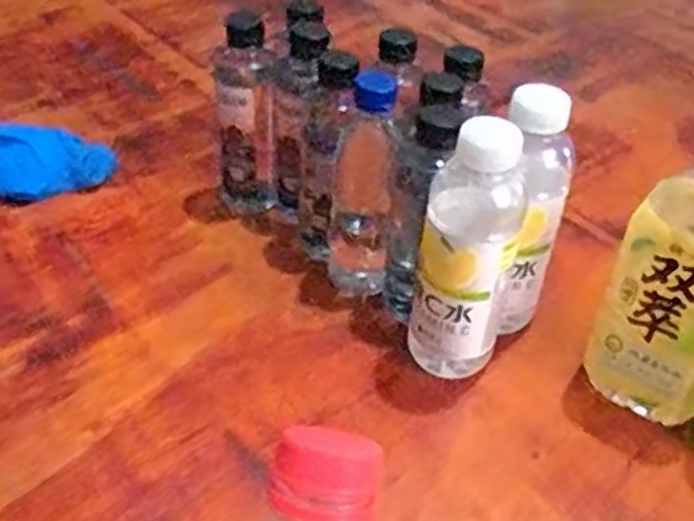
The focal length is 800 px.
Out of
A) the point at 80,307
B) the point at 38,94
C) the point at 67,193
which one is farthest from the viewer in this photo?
the point at 38,94

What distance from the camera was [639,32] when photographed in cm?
114.6

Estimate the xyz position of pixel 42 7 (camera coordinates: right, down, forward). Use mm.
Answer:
(-419, -348, 1121)

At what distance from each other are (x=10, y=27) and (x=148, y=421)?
740mm

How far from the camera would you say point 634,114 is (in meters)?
0.92

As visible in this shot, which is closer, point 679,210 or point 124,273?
point 679,210

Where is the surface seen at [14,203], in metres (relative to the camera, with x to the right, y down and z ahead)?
(-0.310, -0.053, 0.759)

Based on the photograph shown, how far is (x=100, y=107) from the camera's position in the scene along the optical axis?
0.92 meters

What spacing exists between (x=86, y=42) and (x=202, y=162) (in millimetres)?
349

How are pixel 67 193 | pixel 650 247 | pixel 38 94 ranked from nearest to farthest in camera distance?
pixel 650 247
pixel 67 193
pixel 38 94

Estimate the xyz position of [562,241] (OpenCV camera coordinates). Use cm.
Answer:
(19.8, -1.8, 73.0)

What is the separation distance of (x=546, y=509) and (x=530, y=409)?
81 mm

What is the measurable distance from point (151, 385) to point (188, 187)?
10.04 inches

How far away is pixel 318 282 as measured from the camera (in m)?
0.68

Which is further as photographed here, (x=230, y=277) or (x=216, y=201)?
(x=216, y=201)

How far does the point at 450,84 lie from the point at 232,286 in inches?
9.50

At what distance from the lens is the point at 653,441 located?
0.56 m

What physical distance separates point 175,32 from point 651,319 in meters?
0.79

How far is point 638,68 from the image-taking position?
1040 mm

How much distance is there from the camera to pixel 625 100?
93.1cm

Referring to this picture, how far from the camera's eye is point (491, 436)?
554 mm

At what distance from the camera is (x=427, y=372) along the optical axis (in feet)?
1.96

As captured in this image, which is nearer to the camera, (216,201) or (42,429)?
(42,429)
